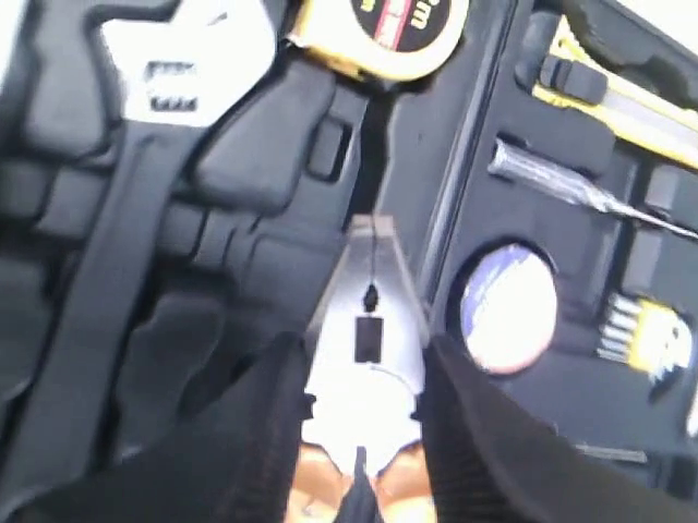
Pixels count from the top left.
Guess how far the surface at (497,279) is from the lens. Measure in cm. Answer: 22.0 cm
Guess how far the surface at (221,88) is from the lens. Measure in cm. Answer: 17.0 cm
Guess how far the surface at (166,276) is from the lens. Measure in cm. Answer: 17.5 cm
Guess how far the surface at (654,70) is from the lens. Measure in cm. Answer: 25.3 cm
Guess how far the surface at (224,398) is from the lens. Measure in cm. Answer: 8.6 cm
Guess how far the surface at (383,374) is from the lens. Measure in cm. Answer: 11.3 cm
